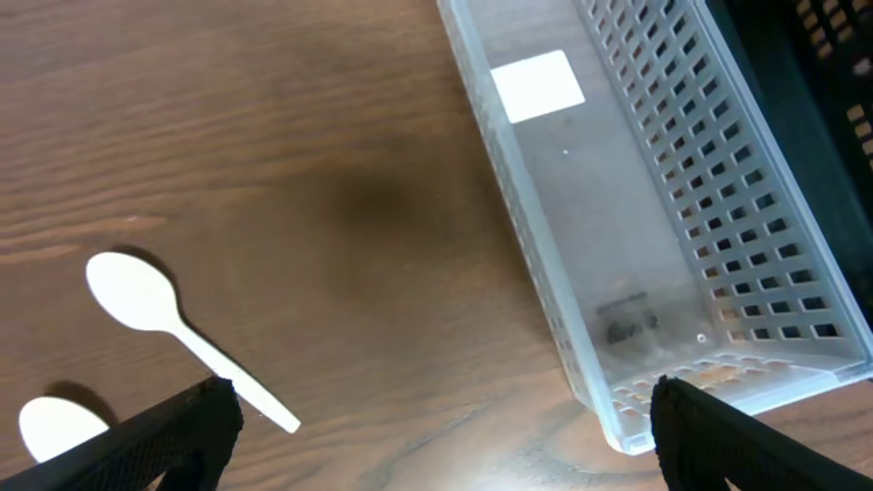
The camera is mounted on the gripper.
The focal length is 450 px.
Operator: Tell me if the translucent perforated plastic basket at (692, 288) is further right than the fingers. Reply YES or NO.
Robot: YES
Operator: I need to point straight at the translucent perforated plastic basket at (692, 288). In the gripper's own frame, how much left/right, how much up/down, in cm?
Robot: right by 16.5 centimeters / down by 7.9 centimeters
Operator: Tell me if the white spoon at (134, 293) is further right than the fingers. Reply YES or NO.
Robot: NO
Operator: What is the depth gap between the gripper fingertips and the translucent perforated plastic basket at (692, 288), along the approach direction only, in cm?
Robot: 17.7 centimeters
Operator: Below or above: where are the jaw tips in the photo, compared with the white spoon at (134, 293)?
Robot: below
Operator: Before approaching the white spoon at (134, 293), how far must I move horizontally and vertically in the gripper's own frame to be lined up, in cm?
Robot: left by 20.0 centimeters / down by 8.2 centimeters
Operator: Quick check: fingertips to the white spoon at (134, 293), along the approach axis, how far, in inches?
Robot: 6.8 inches
